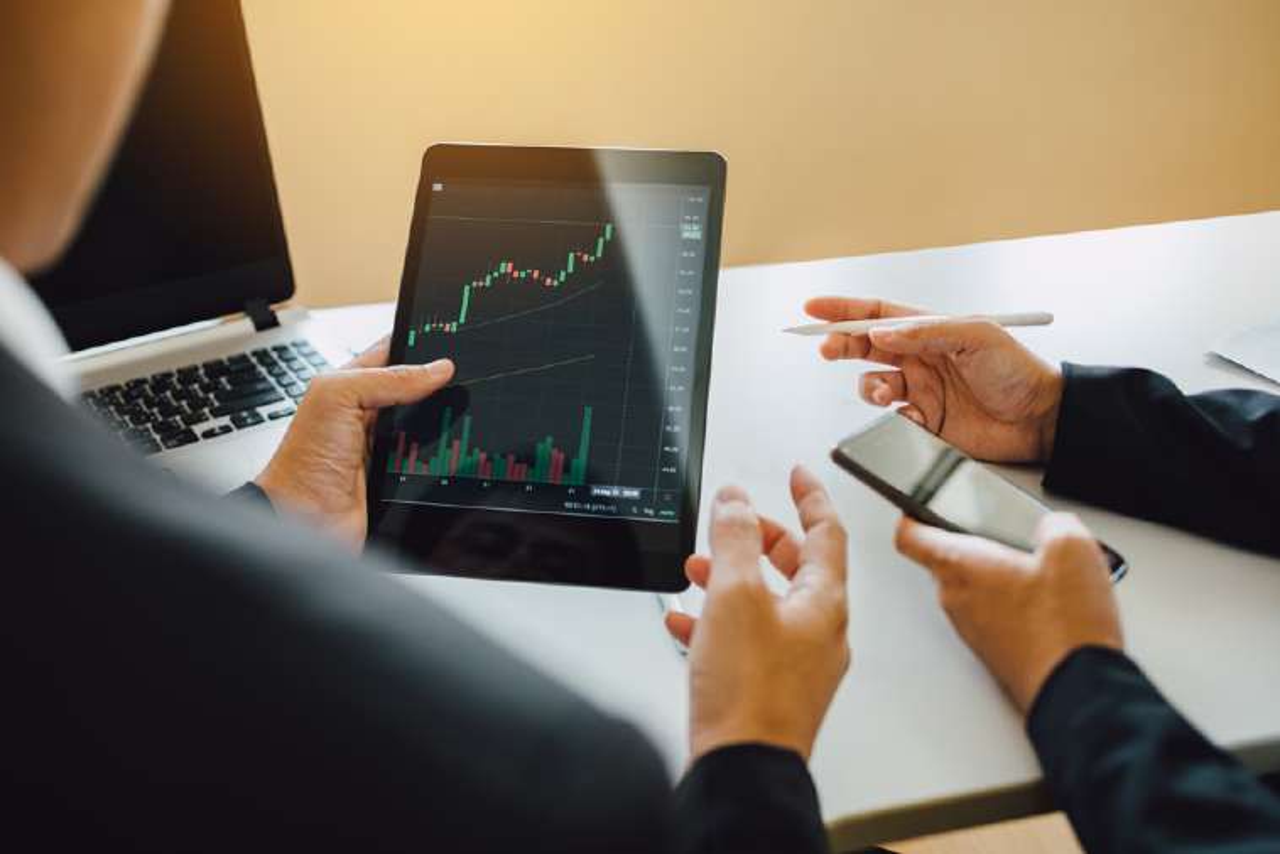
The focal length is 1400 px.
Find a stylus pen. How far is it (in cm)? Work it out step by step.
Location: (919, 318)
Edges: (784, 331), (1051, 314)
Apparent span = sqrt((1051 - 784)^2 + (331 - 314)^2) = 268 px
Actual span: about 15.2 cm
Distance = focal length * actual span / apparent span = 1400 * 15.2 / 268 = 79.4 cm
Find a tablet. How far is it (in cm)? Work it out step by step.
Location: (554, 365)
Edges: (520, 578), (588, 149)
Apparent span = sqrt((588 - 520)^2 + (578 - 149)^2) = 434 px
Actual span: about 23.2 cm
Distance = focal length * actual span / apparent span = 1400 * 23.2 / 434 = 74.8 cm
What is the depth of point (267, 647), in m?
0.434
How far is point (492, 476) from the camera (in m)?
0.735
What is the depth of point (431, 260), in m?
0.772
